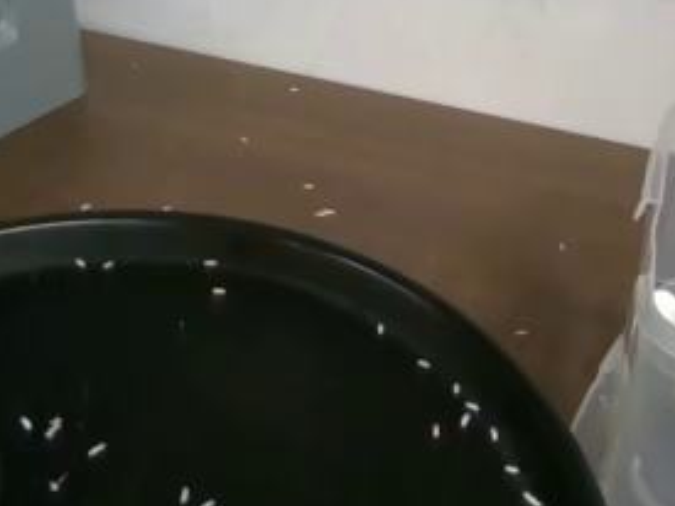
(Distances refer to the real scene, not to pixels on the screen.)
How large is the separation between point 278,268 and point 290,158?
14.0cm

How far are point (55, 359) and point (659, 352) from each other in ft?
0.814

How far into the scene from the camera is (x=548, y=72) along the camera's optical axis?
590 millimetres

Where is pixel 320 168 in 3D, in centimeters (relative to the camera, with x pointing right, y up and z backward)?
(-1.1, 5.6, -52.5)

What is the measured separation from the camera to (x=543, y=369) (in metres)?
0.377

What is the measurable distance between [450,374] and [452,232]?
13.9 centimetres

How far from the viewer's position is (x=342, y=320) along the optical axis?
38.8 cm

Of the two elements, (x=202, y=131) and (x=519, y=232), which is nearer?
(x=519, y=232)

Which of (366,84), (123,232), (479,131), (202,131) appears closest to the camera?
(123,232)

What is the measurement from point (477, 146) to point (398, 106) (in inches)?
3.20

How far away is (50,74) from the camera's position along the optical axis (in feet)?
1.813

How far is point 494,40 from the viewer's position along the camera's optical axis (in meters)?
0.591

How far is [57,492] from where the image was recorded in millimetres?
298

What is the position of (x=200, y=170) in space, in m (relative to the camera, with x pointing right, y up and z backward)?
(-0.087, 0.053, -0.509)

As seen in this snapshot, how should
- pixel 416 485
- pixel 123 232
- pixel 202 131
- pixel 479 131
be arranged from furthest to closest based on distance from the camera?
1. pixel 479 131
2. pixel 202 131
3. pixel 123 232
4. pixel 416 485

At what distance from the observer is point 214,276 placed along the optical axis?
1.342 ft

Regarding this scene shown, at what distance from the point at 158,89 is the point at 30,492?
0.378 m

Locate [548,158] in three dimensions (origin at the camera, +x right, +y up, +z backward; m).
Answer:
(0.152, 0.068, -0.563)

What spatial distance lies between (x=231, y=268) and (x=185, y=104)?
219mm

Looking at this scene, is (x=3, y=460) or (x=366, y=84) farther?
(x=366, y=84)

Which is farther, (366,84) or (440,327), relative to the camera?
(366,84)

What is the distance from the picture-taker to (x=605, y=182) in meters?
0.541

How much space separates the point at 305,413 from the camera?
33.5cm
